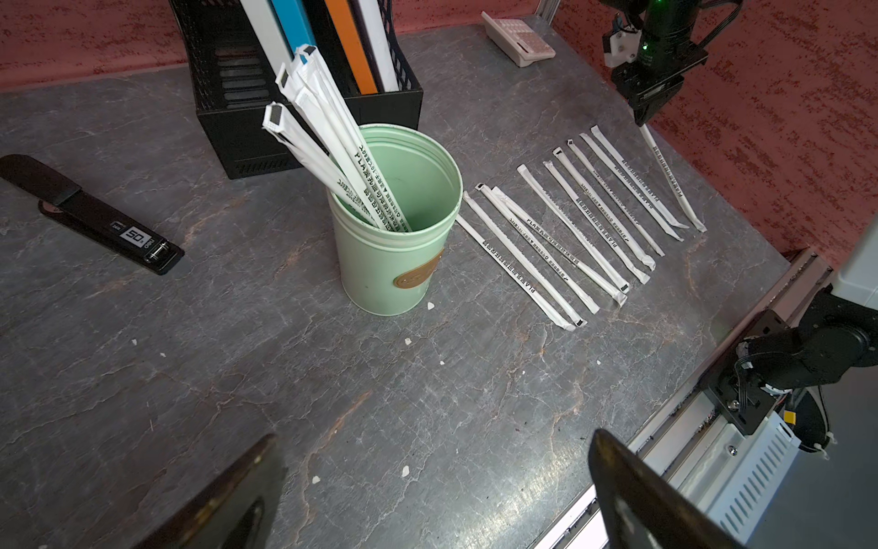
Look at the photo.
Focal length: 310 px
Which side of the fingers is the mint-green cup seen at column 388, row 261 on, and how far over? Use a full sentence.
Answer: In the left-right direction, the mint-green cup seen at column 388, row 261 is displaced from the claw by 3.7cm left.
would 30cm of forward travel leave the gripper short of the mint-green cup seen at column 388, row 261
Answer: No
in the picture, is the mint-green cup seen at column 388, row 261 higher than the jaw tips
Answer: Yes.
